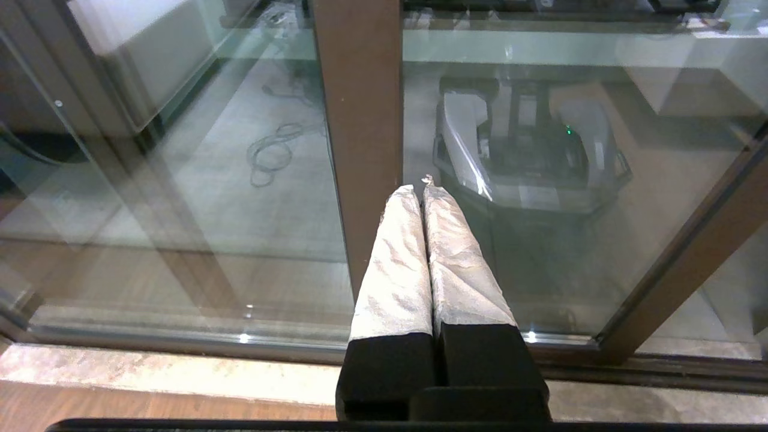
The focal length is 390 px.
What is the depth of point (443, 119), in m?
0.524
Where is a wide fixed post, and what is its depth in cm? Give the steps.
Location: (359, 120)
Endpoints: (331, 150), (402, 141)
Apparent size = sqrt((402 - 331)^2 + (150 - 141)^2) = 72 px
Real size: about 9.2 cm
Depth = focal length * real size / apparent size = 390 * 9.2 / 72 = 49.8 cm
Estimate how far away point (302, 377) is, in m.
1.002
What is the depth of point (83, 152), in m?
0.611
